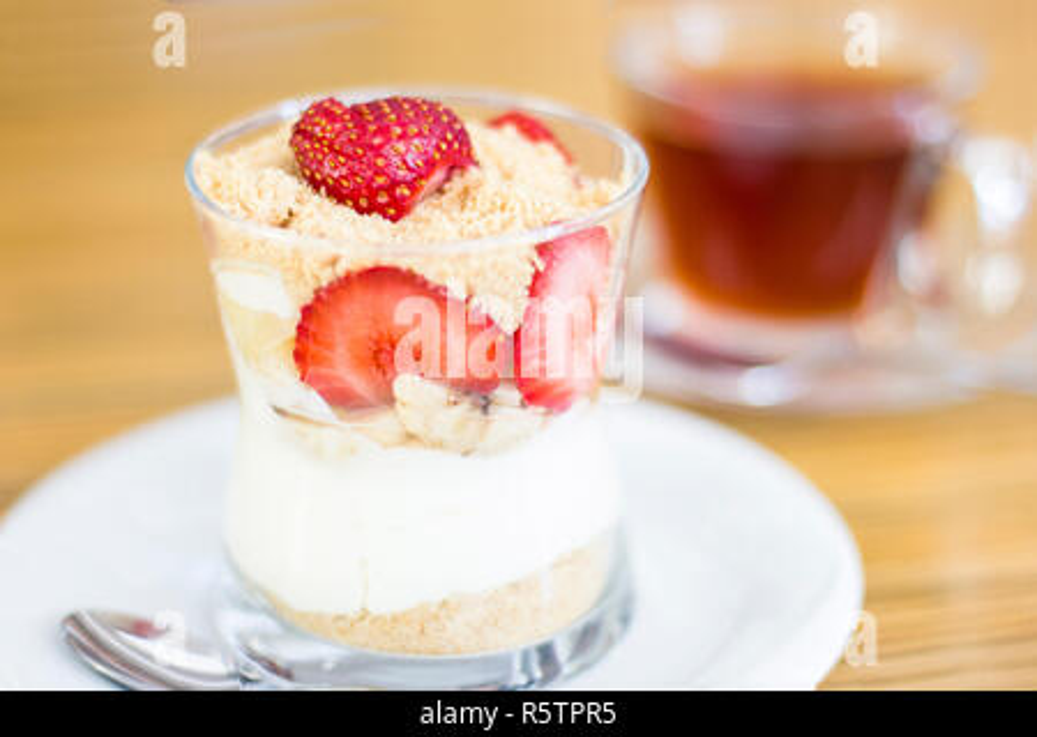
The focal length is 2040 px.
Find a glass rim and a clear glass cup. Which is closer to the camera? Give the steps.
Glass rim: pixel (443, 95), depth ≈ 38.7 cm
Clear glass cup: pixel (413, 464), depth ≈ 34.8 cm
Compare the depths: 34.8 < 38.7
Answer: clear glass cup
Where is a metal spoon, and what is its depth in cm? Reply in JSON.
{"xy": [150, 655], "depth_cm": 36.1}
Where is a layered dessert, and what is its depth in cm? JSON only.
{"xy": [418, 374], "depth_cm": 33.5}
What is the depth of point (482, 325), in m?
0.333
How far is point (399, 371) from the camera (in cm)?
33.5
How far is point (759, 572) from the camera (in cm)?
39.2
